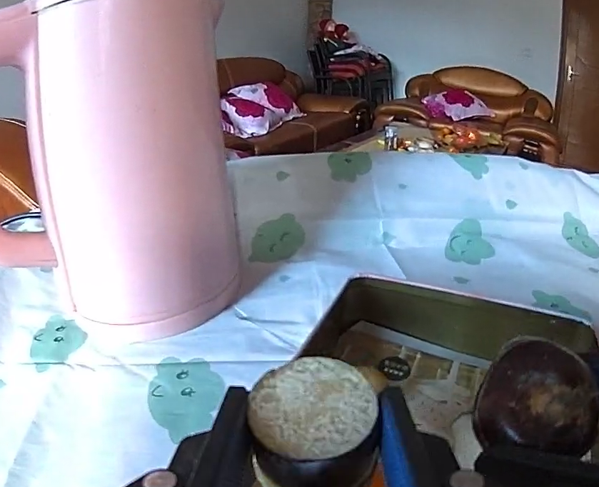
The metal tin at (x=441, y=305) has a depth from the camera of 24.1 centimetres.
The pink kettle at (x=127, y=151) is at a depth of 23.1 centimetres.
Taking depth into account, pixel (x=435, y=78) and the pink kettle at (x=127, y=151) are 399.8 centimetres apart.
